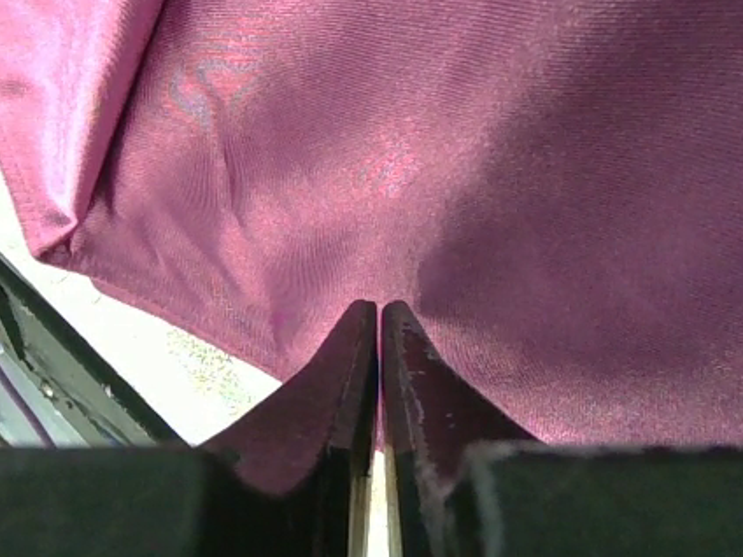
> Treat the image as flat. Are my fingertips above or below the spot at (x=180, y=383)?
In the image, the fingertips are above the spot at (x=180, y=383).
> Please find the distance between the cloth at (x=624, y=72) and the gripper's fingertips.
Close to 7.4 centimeters.
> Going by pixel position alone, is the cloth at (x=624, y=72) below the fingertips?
No.
